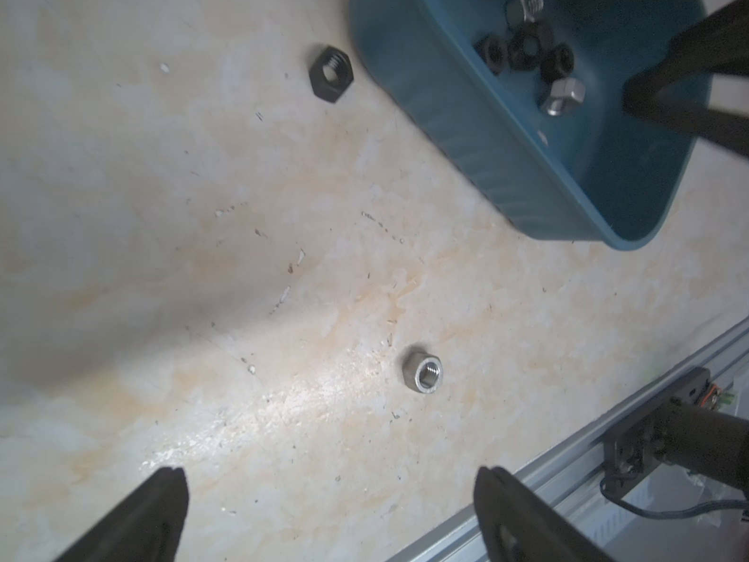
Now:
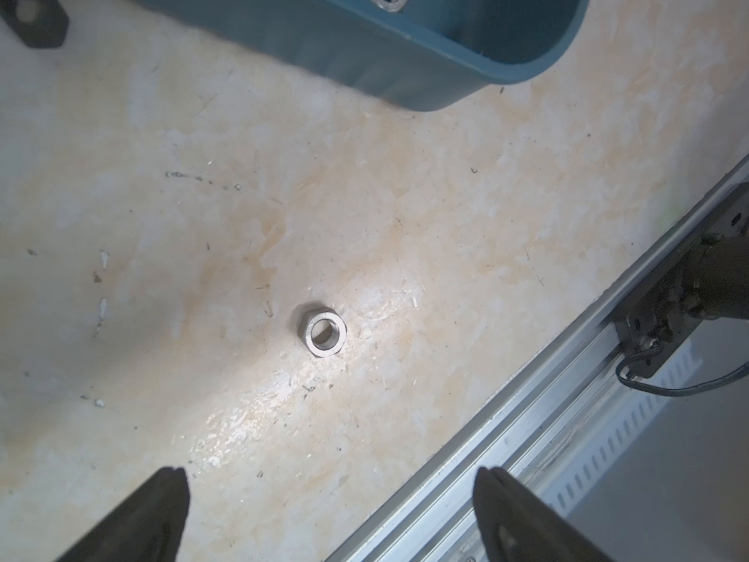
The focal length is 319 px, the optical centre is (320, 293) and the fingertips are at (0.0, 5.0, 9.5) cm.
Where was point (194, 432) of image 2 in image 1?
[306, 421]
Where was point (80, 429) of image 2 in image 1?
[229, 386]
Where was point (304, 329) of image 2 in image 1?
[414, 365]
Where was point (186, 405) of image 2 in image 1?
[309, 396]
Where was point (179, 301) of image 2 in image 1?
[336, 309]
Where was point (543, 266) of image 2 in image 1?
[568, 379]
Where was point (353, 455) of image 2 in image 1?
[407, 487]
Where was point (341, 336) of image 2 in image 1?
[437, 381]
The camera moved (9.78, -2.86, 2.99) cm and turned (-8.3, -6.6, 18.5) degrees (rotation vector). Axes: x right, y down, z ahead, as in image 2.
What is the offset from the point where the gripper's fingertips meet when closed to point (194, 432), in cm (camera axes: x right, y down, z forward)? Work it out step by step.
Same point in image 1: (306, 421)
Lens distortion: small
With the camera's turn undone = (306, 421) rotated by (8.3, 6.6, -18.5) degrees = (375, 364)
Shift in x = 375 - 194 = 181 px
Pixels from centre = 375 - 320 = 55 px
Depth = (focal length · move right - pixels from centre · move ahead) / shift = (319 · 9.78 - 55 · 2.99) / 181 = (3119.82 - 164.45) / 181 = 2955.37 / 181 = 16.3 cm
Right of the camera ≈ -6.5 cm
Down from the camera ≈ 6.7 cm
From the fingertips = (right, down, depth) - fingertips = (-6.5, 6.7, 16.3) - (0.0, 5.0, 9.5) = (-6.5, 1.7, 6.8) cm
Would closing now pinch that exact spot? no
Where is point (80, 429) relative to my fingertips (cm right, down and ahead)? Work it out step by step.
Same point in image 1: (229, 386)
Lens distortion: small
With the camera's turn undone = (229, 386) rotated by (8.3, 6.6, -18.5) degrees = (294, 354)
Shift in x = 294 - 80 = 214 px
Pixels from centre = 294 - 320 = -26 px
Depth = (focal length · move right - pixels from centre · move ahead) / shift = (319 · 9.78 - (-26) · 2.99) / 214 = (3119.82 - (-77.74)) / 214 = 3197.56 / 214 = 14.9 cm
Right of the camera ≈ -11.2 cm
Down from the camera ≈ 6.0 cm
From the fingertips = (right, down, depth) - fingertips = (-11.2, 6.0, 14.9) - (0.0, 5.0, 9.5) = (-11.2, 1.0, 5.4) cm
Would closing now pinch that exact spot? no
